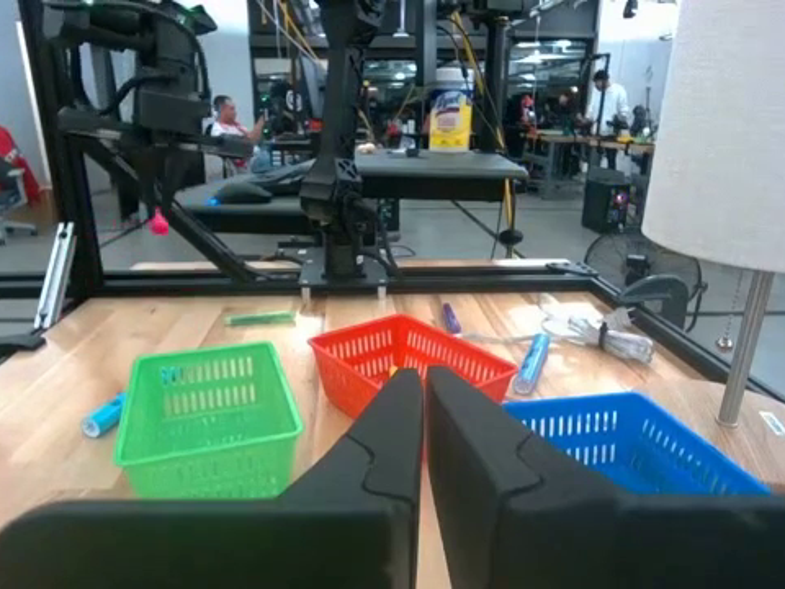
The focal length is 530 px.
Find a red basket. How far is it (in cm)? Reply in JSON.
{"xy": [401, 342], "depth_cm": 52.2}
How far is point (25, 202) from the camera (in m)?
4.920
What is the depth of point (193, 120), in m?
0.514
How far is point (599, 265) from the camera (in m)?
2.810
